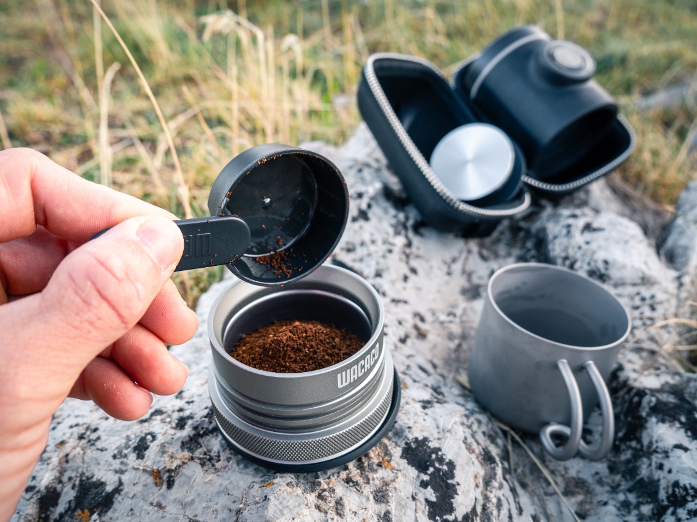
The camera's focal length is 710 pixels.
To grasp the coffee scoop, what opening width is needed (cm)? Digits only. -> 4.9
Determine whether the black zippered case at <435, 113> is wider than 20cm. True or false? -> False
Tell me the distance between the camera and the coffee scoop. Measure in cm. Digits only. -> 25.6
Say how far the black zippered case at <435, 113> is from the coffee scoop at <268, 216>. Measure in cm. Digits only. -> 18.2
